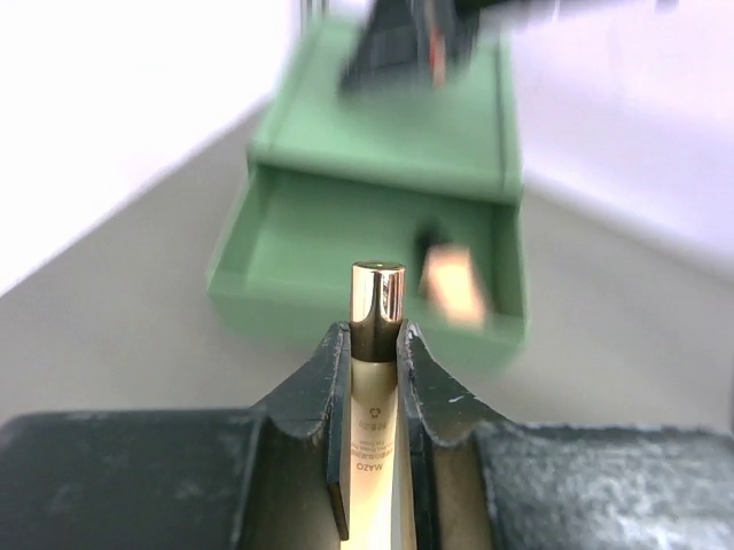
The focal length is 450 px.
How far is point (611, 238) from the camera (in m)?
0.601
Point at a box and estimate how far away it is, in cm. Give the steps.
Position in the image: (350, 172)
Edges: (248, 174), (518, 207)
Apparent size = sqrt((518 - 248)^2 + (207 - 174)^2) = 272 px
Actual size: about 18.7 cm
Distance = focal length * actual size / apparent size = 450 * 18.7 / 272 = 30.9 cm
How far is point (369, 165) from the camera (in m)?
0.313
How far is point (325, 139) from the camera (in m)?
0.325
